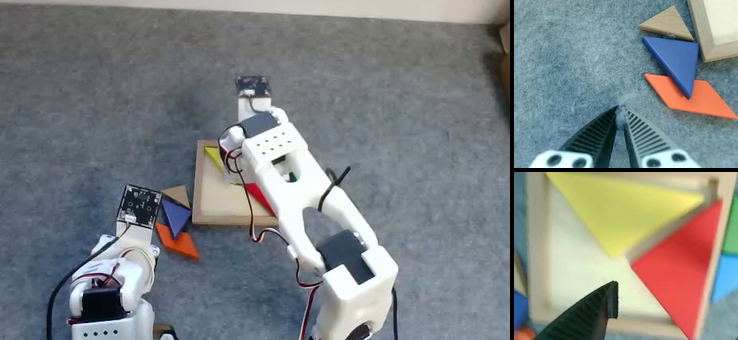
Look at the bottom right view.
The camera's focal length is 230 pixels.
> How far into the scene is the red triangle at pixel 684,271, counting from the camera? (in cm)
14.5 cm, roughly.
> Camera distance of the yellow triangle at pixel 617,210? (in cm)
The depth is 13.8 cm.
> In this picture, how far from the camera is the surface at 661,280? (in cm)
I'd say 14.8 cm.
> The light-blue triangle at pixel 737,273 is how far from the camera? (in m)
Roughly 0.143 m from the viewpoint.
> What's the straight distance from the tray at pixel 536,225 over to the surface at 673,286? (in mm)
Somewhere around 96 mm.
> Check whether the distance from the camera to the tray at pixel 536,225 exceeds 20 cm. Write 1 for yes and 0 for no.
0
